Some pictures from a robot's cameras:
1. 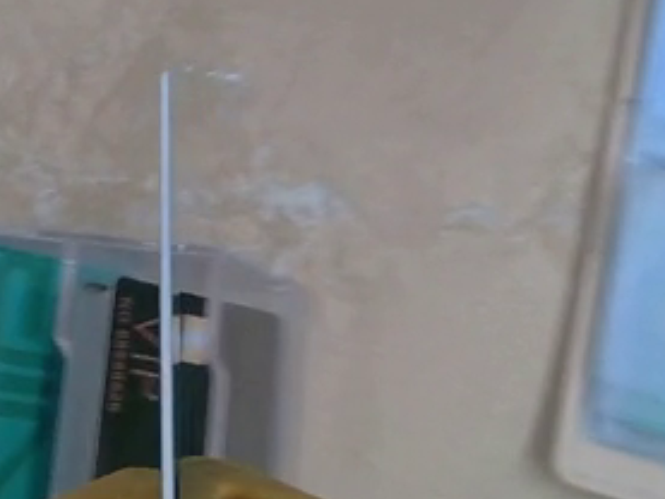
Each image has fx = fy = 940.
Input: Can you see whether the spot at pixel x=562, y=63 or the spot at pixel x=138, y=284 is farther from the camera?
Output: The spot at pixel x=562, y=63
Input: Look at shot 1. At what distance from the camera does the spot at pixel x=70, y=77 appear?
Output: 26.9 cm
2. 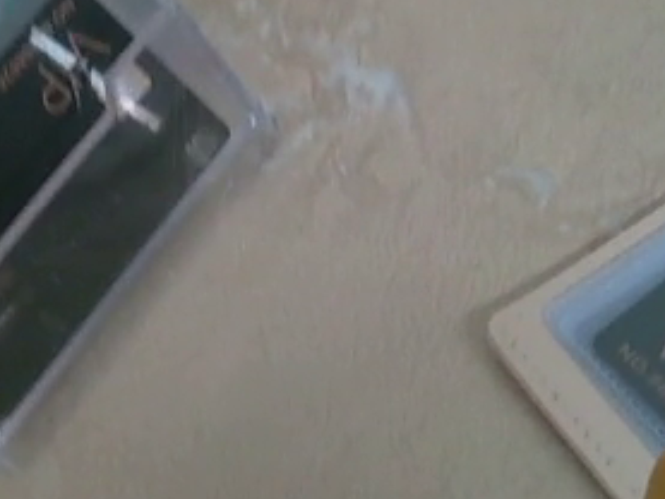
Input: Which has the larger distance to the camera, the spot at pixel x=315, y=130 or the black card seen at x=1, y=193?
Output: The spot at pixel x=315, y=130
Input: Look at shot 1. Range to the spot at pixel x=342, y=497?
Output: 24.4 cm
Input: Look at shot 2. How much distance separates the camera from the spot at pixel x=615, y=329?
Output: 20.2 cm
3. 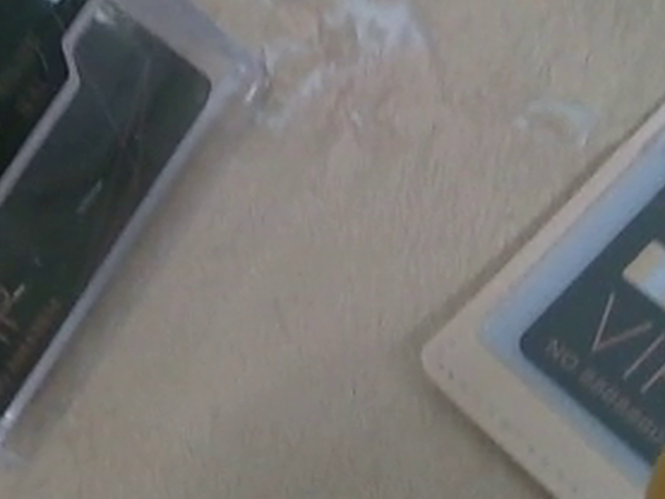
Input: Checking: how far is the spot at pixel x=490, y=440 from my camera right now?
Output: 18.3 cm
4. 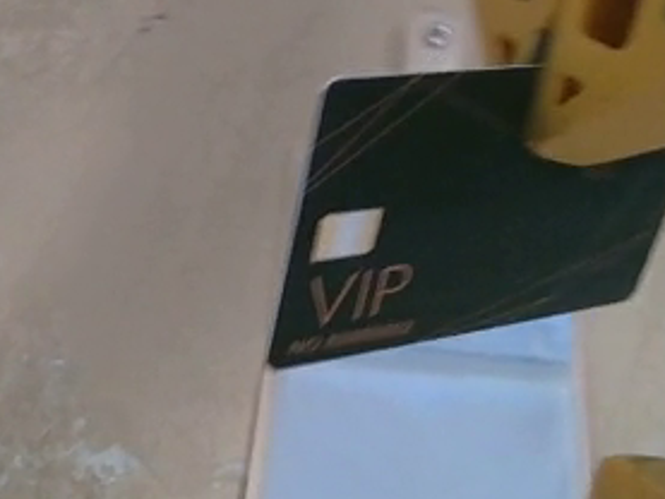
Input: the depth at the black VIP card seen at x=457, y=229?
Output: 16.4 cm
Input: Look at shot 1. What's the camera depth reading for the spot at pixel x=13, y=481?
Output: 20.1 cm
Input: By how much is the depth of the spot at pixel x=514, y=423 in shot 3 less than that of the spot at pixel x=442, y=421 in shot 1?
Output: 6.5 cm
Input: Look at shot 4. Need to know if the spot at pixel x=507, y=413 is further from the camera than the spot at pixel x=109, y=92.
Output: No
